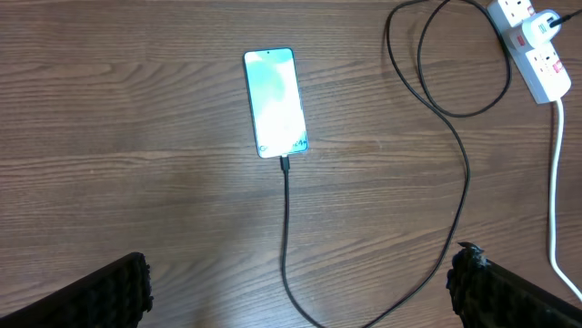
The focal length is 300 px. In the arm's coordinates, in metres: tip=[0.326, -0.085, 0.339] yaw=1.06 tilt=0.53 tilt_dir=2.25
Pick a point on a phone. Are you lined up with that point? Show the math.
Phone: at (269, 64)
Where the gripper would land: (241, 194)
Gap right in the image ≈ 0.037 m
Gap up in the image ≈ 0.193 m
Image right, in the arm's axes = (cos(yaw), sin(yaw)) = (cos(1.06), sin(1.06)) = (0.489, 0.872)
Image up, in the arm's axes = (-sin(yaw), cos(yaw)) = (-0.872, 0.489)
Move = gap right · image right + gap up · image up = 0.037 · (0.489, 0.872) + 0.193 · (-0.872, 0.489) = (-0.150, 0.127) m
New position = tip + move = (0.326, -0.085) + (-0.150, 0.127) = (0.176, 0.042) m
Length of the move = √((-0.150)² + 0.127²) = 0.197 m
Lined up (within 0.02 m)? 0.197 ≥ 0.02, so no
